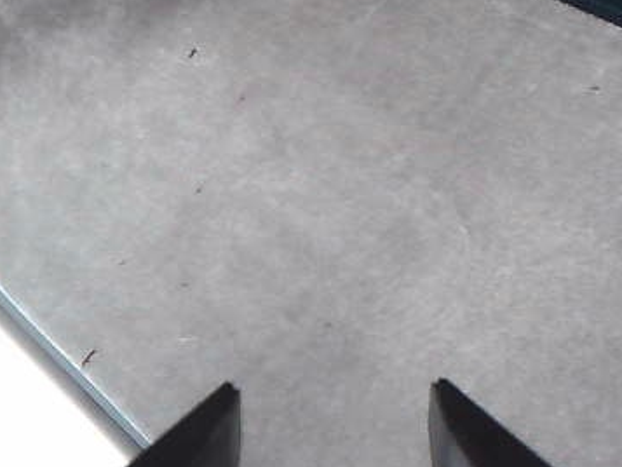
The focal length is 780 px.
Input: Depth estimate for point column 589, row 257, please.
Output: 29.0 cm
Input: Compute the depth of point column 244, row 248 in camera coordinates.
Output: 34.9 cm
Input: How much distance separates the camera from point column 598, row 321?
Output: 28.2 cm
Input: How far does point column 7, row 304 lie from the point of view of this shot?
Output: 39.4 cm
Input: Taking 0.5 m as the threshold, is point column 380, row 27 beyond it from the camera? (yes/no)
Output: No
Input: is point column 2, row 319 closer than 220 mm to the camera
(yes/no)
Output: No
